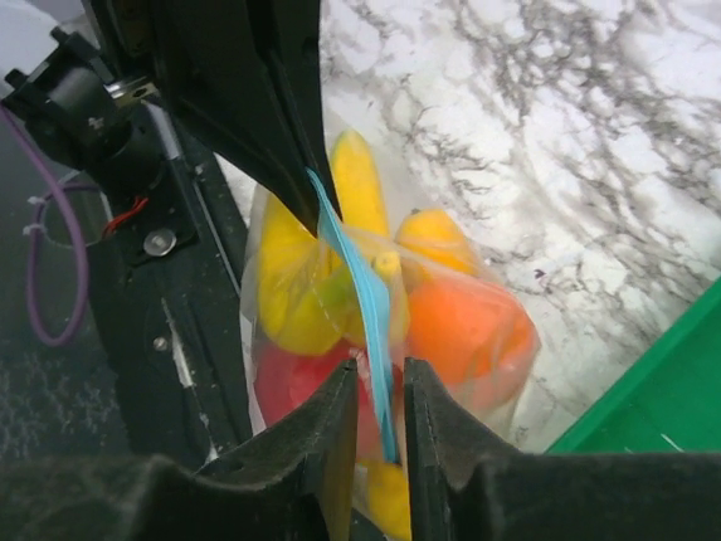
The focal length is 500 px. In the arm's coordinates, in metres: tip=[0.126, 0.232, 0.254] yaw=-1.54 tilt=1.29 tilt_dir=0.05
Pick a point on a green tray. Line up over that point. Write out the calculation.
Green tray: pixel (720, 383)
Spot straight below the gripper: (387, 370)
Gap right in the image ~ 0.223 m
Gap up in the image ~ 0.053 m (measured parallel to the ground, though from here the point appears below the landing spot)
Image right, in the arm's axes = (cos(yaw), sin(yaw)) = (cos(-1.54), sin(-1.54)) = (0.031, -1.000)
Image up, in the arm's axes = (-sin(yaw), cos(yaw)) = (1.000, 0.031)
Move = gap right * image right + gap up * image up = 0.223 * (0.031, -1.000) + 0.053 * (1.000, 0.031) = (0.060, -0.221) m
Goal = tip + move = (0.126, 0.232) + (0.060, -0.221) = (0.186, 0.011) m
Length of the move = sqrt(0.060**2 + (-0.221)**2) = 0.229 m
Already lined up (within 0.02 m)? 0.229 >= 0.02, so no
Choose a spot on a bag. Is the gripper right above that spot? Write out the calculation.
Bag: pixel (454, 317)
Spot straight below the gripper: (387, 370)
Gap right in the image ~ 0.022 m
Gap up in the image ~ 0.044 m
Image right, in the arm's axes = (cos(yaw), sin(yaw)) = (cos(-1.54), sin(-1.54)) = (0.031, -1.000)
Image up, in the arm's axes = (-sin(yaw), cos(yaw)) = (1.000, 0.031)
Move = gap right * image right + gap up * image up = 0.022 * (0.031, -1.000) + 0.044 * (1.000, 0.031) = (0.045, -0.021) m
Goal = tip + move = (0.126, 0.232) + (0.045, -0.021) = (0.171, 0.211) m
Length of the move = sqrt(0.045**2 + (-0.021)**2) = 0.050 m
Lined up (within 0.02 m)? 0.050 >= 0.02, so no
